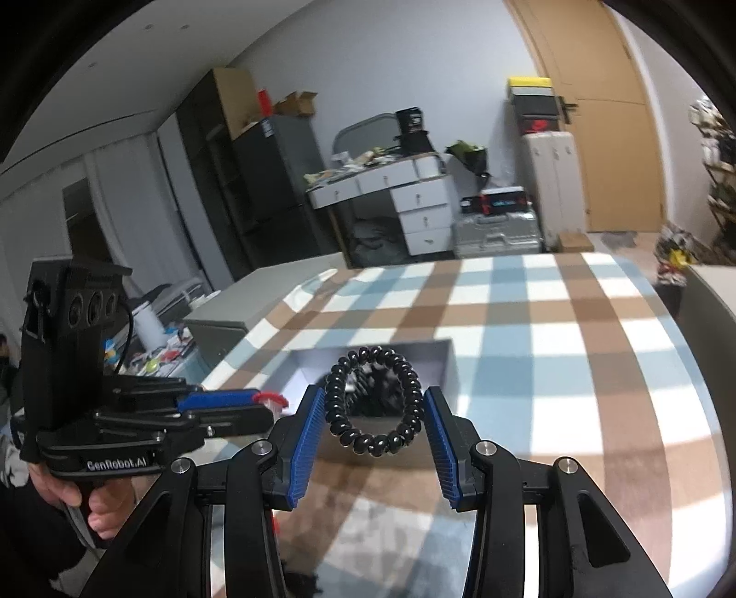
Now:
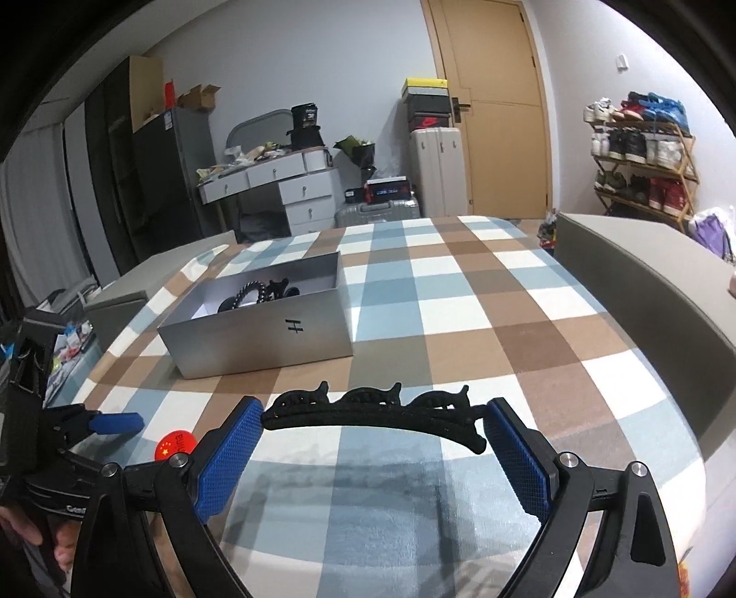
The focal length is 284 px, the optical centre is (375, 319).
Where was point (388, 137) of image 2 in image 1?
[498, 139]
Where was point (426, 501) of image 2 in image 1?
out of view
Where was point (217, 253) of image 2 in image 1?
[324, 280]
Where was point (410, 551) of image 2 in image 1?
out of view
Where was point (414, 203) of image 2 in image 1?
[532, 215]
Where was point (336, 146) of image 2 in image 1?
[447, 151]
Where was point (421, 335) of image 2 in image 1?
[526, 453]
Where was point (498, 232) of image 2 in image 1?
[625, 284]
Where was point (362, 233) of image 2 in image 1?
[480, 272]
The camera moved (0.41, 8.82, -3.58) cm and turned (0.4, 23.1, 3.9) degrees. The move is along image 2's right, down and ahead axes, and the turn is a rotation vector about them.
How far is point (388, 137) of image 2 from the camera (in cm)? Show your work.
Match in image 1: (498, 139)
Lens distortion: too large to triangulate
Estimated depth ≈ 181.8 cm
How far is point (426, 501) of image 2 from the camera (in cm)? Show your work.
Match in image 1: out of view, so can't triangulate
Estimated depth ≈ 12.7 cm
